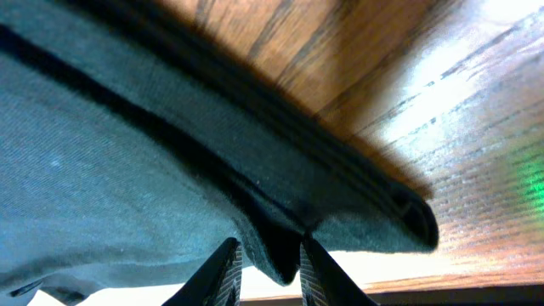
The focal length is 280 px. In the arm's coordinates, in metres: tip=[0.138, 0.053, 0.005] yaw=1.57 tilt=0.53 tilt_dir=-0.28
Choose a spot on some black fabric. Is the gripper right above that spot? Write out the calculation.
Black fabric: pixel (171, 145)
Going straight down, the gripper lands at: (270, 242)
Offset right in the picture ≈ -0.027 m
Offset up in the picture ≈ 0.041 m
Picture right, in the arm's axes = (cos(yaw), sin(yaw)) = (cos(1.57), sin(1.57)) = (0.001, 1.000)
Picture up, in the arm's axes = (-sin(yaw), cos(yaw)) = (-1.000, 0.001)
Move = offset right × picture right + offset up × picture up = -0.027 × (0.001, 1.000) + 0.041 × (-1.000, 0.001) = (-0.041, -0.027) m
Target = tip + move = (0.138, 0.053) + (-0.041, -0.027) = (0.097, 0.026) m
Distance to move = √((-0.041)² + (-0.027)²) = 0.049 m
Lined up (within 0.02 m)? 0.049 ≥ 0.02, so no
